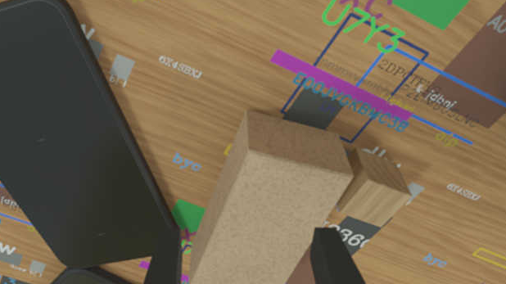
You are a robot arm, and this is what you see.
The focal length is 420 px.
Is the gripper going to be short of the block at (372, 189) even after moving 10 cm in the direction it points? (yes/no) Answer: no
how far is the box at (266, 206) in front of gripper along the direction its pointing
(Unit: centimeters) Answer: 4.5 cm from the fingertips.
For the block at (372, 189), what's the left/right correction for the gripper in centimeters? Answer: For the block at (372, 189): 6.0 cm right.
